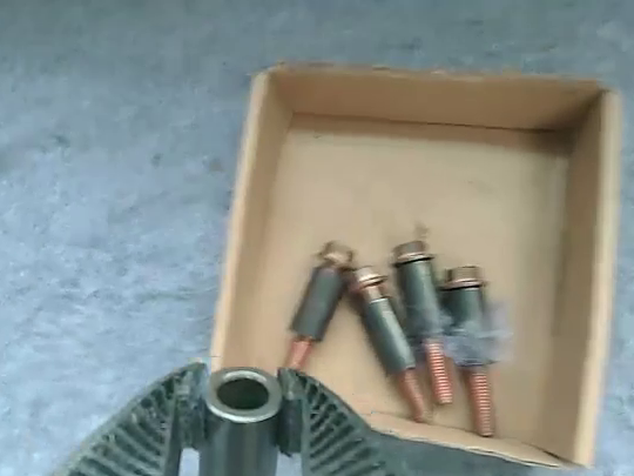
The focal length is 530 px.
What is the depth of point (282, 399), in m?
0.119
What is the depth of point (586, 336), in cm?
20.7
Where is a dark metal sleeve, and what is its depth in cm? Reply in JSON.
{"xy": [243, 396], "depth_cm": 12.6}
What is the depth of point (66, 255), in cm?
30.1
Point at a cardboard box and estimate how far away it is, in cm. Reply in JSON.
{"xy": [371, 159], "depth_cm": 27.1}
